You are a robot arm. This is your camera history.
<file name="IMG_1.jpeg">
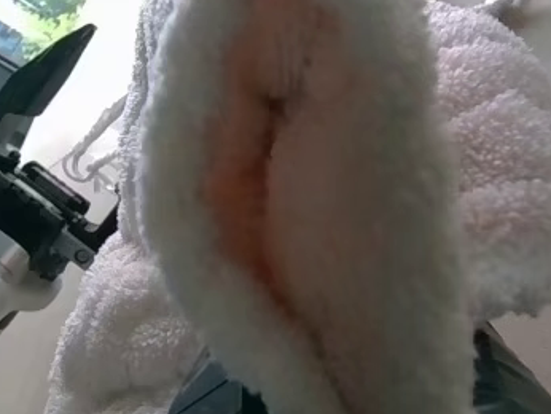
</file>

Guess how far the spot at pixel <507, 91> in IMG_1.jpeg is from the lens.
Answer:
8.5cm or so.
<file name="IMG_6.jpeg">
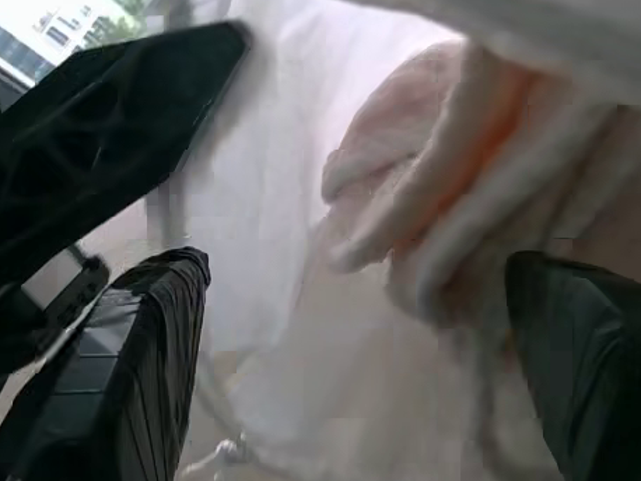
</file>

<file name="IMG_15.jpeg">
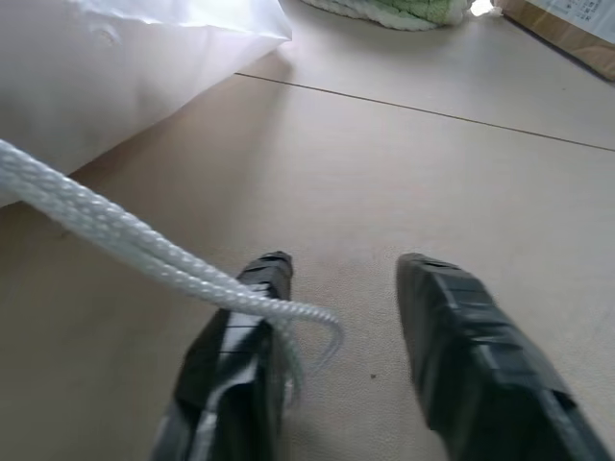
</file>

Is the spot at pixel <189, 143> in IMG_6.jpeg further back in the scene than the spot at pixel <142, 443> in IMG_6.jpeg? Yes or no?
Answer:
yes
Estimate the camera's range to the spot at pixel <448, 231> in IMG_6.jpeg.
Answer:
Depth: 8.9cm.
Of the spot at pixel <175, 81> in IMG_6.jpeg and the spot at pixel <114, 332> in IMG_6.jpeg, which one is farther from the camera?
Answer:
the spot at pixel <175, 81> in IMG_6.jpeg
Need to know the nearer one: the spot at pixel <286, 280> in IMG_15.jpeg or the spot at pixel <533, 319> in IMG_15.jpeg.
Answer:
It's the spot at pixel <286, 280> in IMG_15.jpeg.
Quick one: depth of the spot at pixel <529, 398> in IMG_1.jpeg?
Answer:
Around 6.2cm.
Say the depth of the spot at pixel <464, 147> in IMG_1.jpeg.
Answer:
8.0cm.
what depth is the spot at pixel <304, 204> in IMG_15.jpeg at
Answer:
The spot at pixel <304, 204> in IMG_15.jpeg sits about 14.0cm away.
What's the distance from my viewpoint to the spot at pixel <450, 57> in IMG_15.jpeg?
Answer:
Somewhere near 25.5cm.
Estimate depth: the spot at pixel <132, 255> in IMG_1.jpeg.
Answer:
The spot at pixel <132, 255> in IMG_1.jpeg sits about 11.8cm away.
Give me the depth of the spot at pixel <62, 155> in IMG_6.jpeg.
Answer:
Roughly 9.2cm from the viewpoint.
